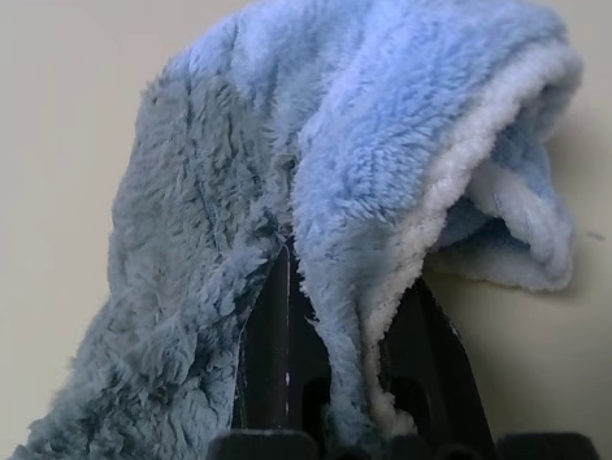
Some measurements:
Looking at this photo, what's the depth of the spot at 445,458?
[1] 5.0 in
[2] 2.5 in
[2] 2.5 in
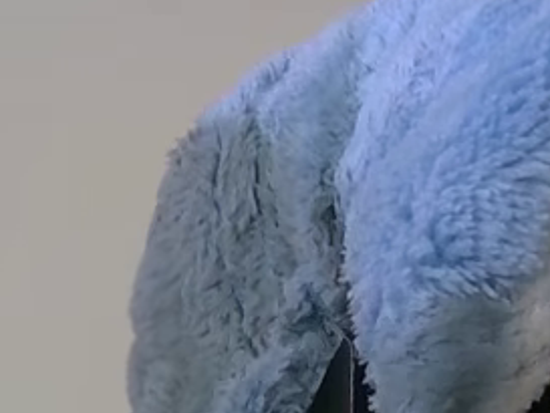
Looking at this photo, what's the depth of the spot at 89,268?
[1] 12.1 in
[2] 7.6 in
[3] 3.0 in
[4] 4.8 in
[2] 7.6 in
